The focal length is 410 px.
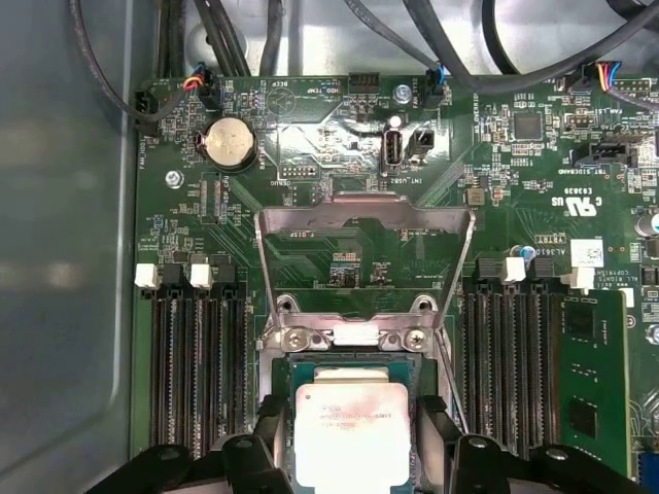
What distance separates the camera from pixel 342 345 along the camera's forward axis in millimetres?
159

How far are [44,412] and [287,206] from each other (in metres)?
0.105

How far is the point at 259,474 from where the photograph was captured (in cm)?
9.1

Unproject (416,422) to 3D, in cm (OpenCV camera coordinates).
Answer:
(3.3, 6.3, 15.1)

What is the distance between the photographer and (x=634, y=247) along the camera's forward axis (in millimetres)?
164

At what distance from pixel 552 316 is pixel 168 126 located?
173 millimetres

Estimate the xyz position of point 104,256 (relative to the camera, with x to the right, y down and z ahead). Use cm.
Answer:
(-8.3, 0.2, 15.1)

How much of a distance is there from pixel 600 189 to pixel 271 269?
0.138m

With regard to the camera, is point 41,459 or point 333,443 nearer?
point 41,459

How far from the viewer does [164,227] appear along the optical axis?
0.549ft

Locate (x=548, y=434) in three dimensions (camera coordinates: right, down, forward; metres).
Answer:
(0.085, 0.071, 0.156)

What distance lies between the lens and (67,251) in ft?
0.425

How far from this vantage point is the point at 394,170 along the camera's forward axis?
167 millimetres

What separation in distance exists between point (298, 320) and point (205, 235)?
0.169ft

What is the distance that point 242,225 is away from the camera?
16.7 cm

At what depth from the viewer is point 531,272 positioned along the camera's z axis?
15.0 centimetres

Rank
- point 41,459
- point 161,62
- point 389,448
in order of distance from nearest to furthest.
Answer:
point 41,459 → point 389,448 → point 161,62

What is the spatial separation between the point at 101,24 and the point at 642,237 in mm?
225

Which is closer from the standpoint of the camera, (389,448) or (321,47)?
(389,448)

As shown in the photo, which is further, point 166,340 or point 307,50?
point 307,50

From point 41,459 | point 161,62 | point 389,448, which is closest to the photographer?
point 41,459

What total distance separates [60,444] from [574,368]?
175 millimetres

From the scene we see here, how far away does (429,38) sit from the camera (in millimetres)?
132
